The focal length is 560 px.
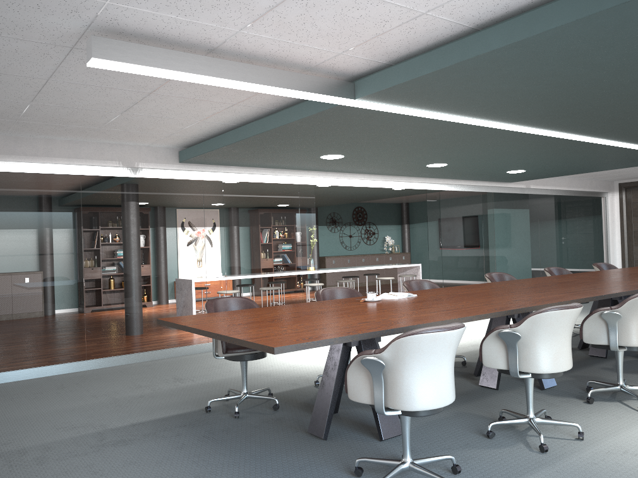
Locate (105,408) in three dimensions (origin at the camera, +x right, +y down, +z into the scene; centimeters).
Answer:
(-154, 122, 404)

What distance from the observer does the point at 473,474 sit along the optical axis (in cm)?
268

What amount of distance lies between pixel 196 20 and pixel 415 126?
226 centimetres

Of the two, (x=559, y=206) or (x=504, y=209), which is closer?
(x=504, y=209)

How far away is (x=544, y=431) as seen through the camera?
3236mm

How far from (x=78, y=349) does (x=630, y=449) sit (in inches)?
181

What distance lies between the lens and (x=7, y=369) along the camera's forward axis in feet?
16.4

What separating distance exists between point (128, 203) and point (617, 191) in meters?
9.72

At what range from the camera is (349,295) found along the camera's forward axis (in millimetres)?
4692

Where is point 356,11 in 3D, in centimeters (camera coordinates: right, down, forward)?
(17, -105, 257)

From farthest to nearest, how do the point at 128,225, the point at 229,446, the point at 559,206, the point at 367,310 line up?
the point at 559,206
the point at 128,225
the point at 367,310
the point at 229,446

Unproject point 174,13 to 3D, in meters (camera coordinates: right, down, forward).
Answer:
(-0.66, -1.02, 2.53)

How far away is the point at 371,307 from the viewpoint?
12.0 ft

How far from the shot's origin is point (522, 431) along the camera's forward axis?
3.25 metres

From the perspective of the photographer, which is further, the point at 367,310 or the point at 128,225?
the point at 128,225

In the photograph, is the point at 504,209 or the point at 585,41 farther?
the point at 504,209

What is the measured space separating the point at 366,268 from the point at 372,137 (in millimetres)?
5100

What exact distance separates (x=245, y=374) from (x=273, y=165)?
9.68 ft

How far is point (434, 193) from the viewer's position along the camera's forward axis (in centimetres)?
833

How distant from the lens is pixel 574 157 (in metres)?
6.51

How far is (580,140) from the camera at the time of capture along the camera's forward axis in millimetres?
5270

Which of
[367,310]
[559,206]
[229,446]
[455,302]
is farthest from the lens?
[559,206]

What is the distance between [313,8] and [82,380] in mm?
3917
